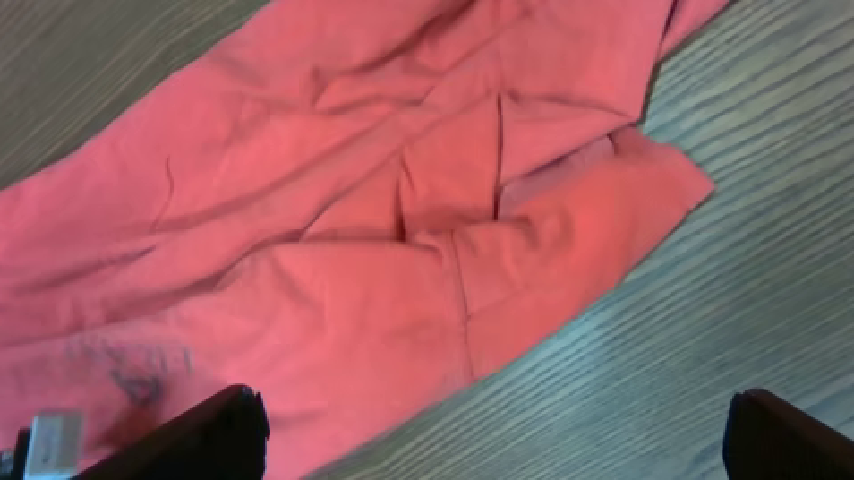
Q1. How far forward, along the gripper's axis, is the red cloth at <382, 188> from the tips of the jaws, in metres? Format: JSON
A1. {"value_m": 0.245}

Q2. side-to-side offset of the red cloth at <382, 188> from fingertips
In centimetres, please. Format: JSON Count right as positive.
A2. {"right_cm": -6.8}

